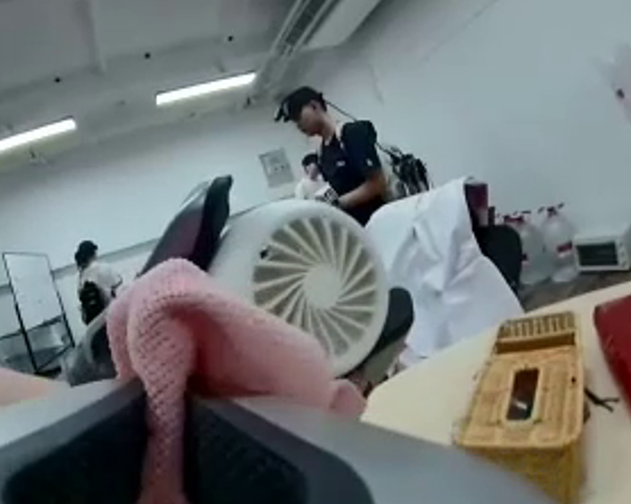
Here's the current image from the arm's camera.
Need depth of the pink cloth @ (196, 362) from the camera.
0.3 ft
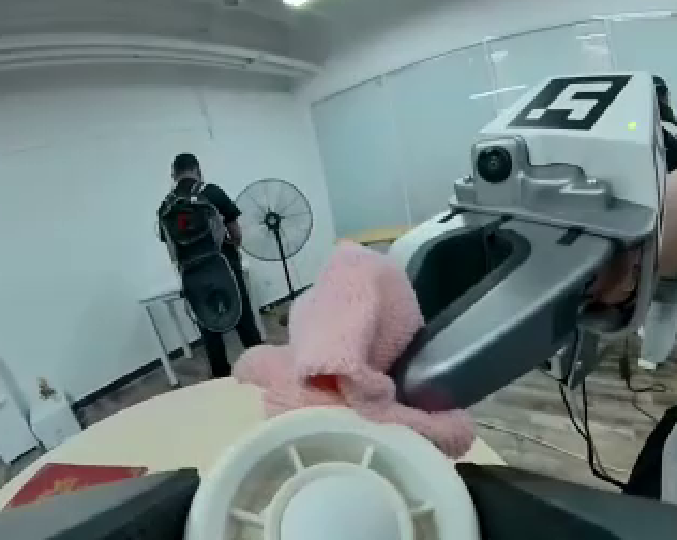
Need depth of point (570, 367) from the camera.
0.5 ft
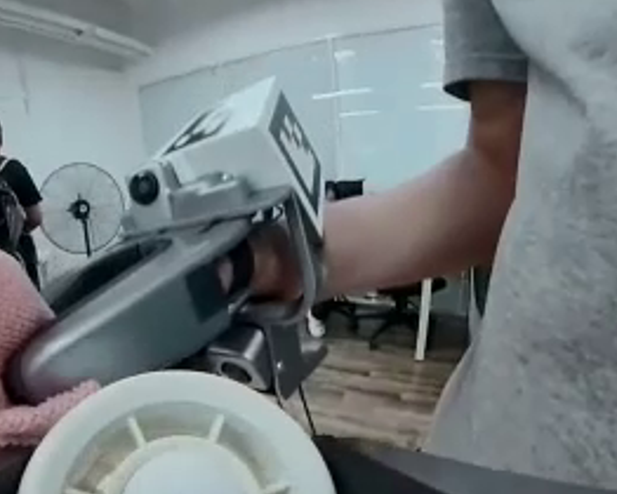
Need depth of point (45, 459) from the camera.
0.2 ft
